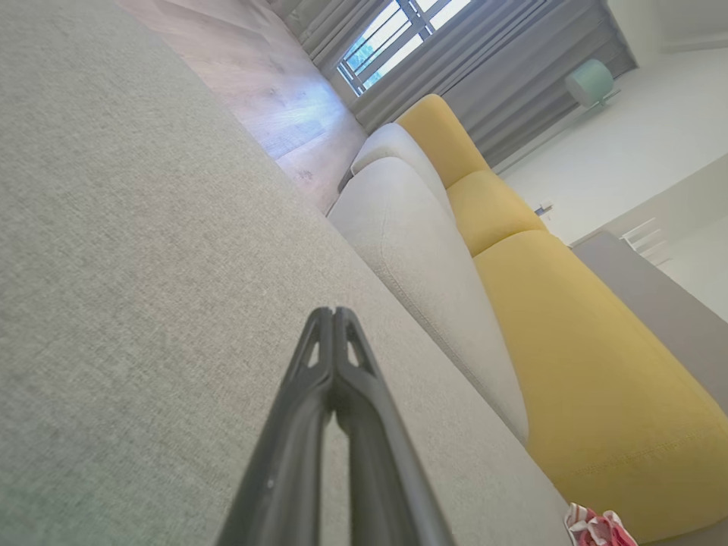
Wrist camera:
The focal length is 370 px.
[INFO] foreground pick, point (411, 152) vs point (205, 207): point (205, 207)
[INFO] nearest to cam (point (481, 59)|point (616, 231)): point (616, 231)
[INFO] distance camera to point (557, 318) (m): 1.1
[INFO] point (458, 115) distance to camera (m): 3.5
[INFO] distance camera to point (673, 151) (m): 2.0
